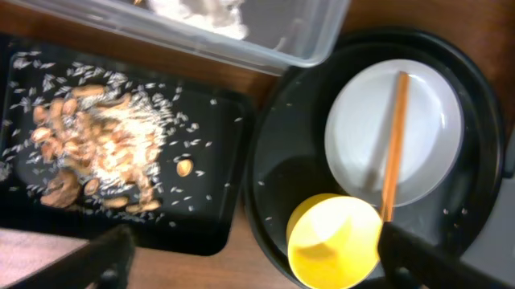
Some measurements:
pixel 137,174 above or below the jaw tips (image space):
above
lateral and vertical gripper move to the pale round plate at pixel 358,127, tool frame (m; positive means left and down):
[-0.130, 0.055]
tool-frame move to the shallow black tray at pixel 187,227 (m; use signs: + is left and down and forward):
[0.088, 0.164, 0.175]
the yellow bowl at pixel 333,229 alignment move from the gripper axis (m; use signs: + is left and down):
[-0.102, 0.184]
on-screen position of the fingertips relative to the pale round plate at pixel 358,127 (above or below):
below
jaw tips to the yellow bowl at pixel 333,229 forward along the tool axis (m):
0.195
